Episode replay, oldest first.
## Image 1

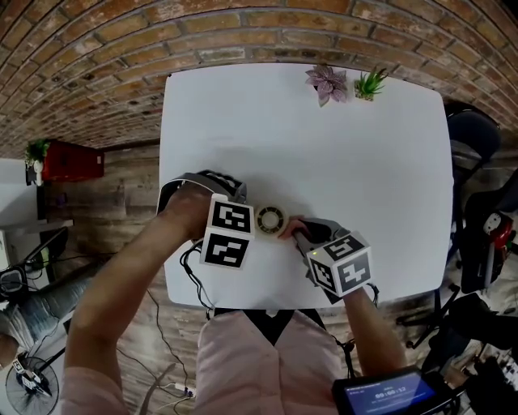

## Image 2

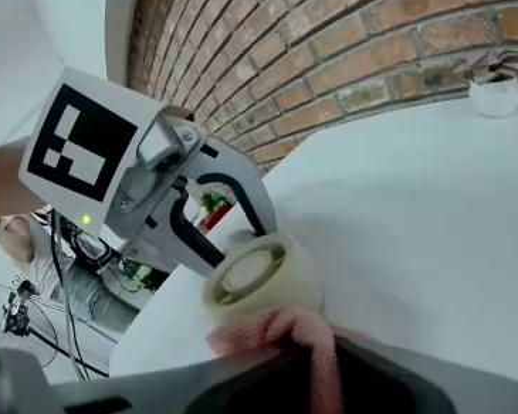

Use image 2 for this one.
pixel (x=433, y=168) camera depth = 15.2 cm
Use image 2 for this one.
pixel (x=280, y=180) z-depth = 36.3 cm
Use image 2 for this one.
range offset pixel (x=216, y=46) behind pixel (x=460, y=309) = 46.8 cm
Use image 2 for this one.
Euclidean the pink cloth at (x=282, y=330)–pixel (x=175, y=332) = 18.7 cm
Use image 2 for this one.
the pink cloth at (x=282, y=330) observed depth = 8.3 cm
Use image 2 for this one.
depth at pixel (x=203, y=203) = 136.5 cm
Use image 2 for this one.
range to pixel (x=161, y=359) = 19.6 cm
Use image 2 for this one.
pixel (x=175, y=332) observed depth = 21.6 cm
